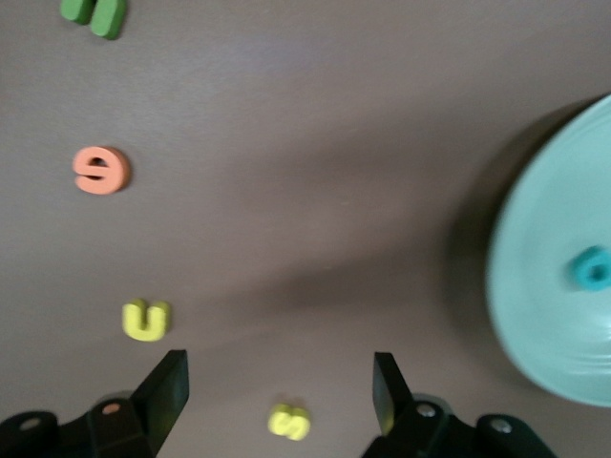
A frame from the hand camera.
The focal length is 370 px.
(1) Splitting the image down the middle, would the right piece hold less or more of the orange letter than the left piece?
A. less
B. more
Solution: A. less
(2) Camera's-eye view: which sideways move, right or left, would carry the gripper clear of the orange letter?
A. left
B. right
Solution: B. right
